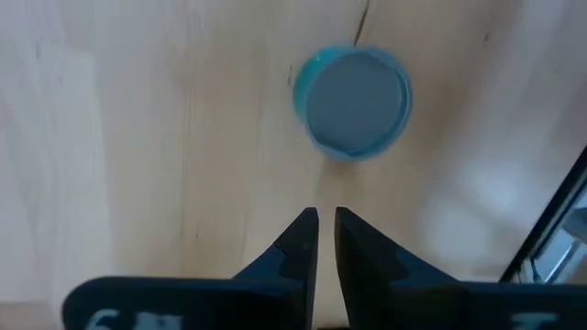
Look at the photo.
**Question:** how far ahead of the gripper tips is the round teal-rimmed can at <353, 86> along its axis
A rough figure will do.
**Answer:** 7 cm

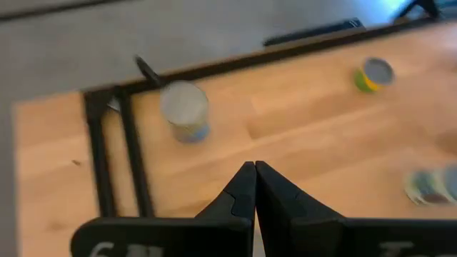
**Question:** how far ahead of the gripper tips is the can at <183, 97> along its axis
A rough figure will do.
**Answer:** 23 cm

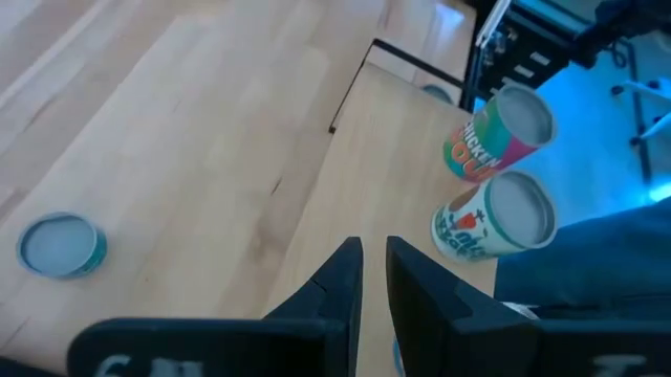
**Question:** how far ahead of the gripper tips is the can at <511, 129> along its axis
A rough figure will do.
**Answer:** 19 cm

